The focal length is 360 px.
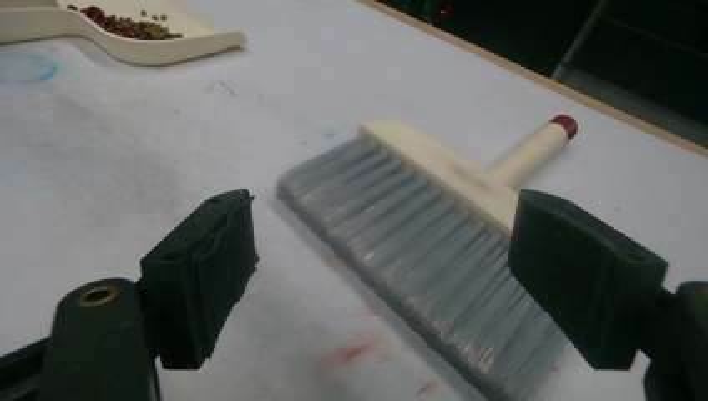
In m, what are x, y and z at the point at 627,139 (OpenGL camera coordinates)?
(0.260, 0.058, -0.342)

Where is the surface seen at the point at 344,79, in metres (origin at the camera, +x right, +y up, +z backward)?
(-0.007, 0.105, -0.316)

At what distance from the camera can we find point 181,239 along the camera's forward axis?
0.07 metres

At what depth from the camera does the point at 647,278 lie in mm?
64

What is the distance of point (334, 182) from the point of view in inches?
7.49

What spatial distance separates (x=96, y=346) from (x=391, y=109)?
0.883ft

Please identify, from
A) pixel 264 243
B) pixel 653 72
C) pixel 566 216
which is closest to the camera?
pixel 566 216

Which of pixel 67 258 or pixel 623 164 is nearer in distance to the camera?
pixel 67 258

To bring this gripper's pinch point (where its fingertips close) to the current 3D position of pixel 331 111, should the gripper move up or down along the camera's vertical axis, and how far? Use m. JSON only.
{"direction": "up", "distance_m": 0.074}

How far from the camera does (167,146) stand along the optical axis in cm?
20.9

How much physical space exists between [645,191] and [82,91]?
0.41 metres

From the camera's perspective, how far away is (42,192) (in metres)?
0.17

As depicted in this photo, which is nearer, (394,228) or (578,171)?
(394,228)

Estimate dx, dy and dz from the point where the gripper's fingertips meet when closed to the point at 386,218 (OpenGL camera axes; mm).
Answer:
(8, -2, -69)

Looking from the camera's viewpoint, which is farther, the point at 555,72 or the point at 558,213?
the point at 555,72

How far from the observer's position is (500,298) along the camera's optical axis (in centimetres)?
15.9

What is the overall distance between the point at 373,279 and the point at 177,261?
0.358 feet

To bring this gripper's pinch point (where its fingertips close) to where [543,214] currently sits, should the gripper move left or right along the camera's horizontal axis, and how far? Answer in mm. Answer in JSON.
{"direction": "right", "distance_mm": 35}

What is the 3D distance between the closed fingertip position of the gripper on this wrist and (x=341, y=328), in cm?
6.2

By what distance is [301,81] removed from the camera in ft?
0.97

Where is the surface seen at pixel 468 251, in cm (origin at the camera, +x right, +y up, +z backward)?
(5.5, -2.5, -17.5)

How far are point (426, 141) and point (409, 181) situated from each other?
0.117 feet

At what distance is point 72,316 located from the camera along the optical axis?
5.7 centimetres

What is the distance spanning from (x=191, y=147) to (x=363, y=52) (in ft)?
0.73

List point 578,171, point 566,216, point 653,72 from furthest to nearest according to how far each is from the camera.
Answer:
point 653,72 > point 578,171 > point 566,216

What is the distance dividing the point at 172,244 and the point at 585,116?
40.7cm

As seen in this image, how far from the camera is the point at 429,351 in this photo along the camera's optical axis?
0.493 ft
